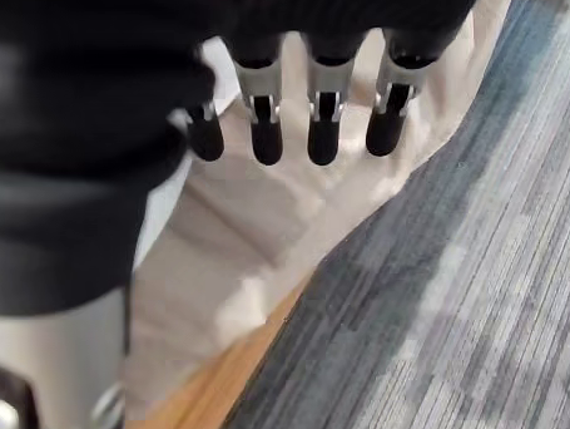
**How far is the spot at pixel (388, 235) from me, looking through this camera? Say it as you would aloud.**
Sixty-four centimetres.

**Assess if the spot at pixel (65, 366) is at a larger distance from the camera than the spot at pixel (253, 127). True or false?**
False.

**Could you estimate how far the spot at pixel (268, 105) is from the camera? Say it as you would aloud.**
Fifteen centimetres.

